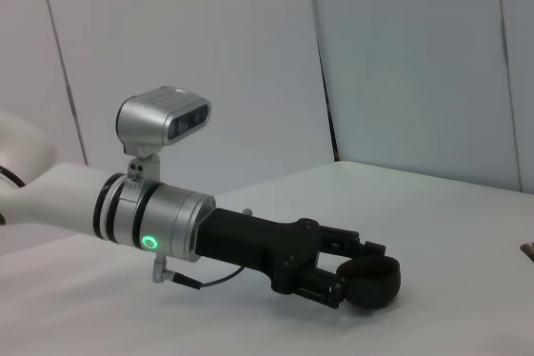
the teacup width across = 4.6 centimeters
